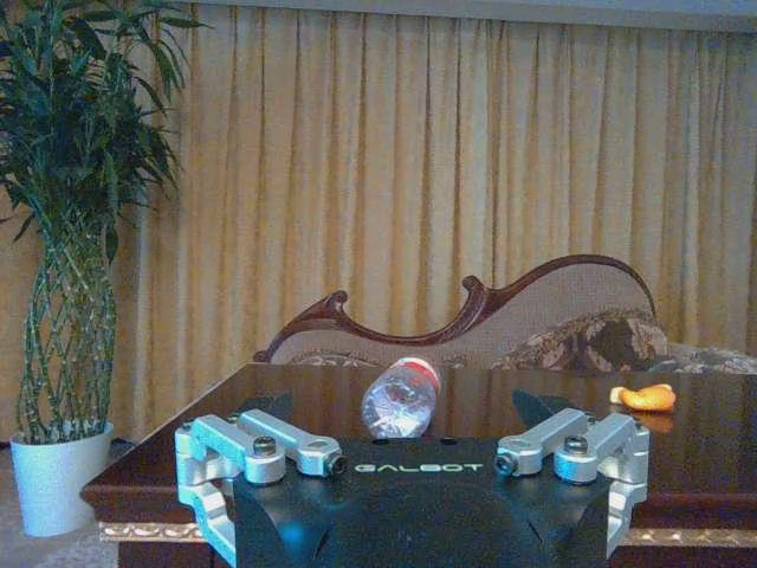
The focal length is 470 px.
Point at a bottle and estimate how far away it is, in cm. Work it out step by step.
Position in the image: (401, 399)
Opposite edges: (363, 398), (435, 398)
Size in the image = 435 - 363 = 72 px
True size ≈ 7.0 cm
Distance = focal length · true size / size in the image = 470 · 7.0 / 72 = 45.7 cm
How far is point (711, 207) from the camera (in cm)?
262.4
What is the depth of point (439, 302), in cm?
249.2
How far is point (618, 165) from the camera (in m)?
2.57
